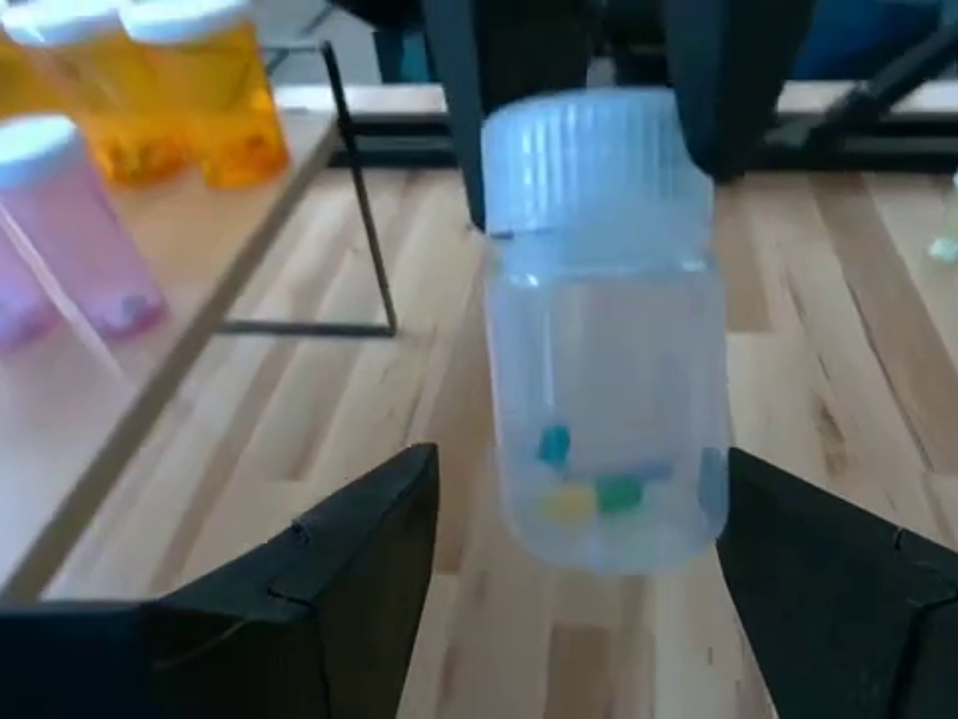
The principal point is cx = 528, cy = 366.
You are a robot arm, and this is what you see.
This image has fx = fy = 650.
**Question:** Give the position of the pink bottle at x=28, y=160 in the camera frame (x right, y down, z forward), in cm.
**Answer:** [-12.8, -5.2, 16.5]

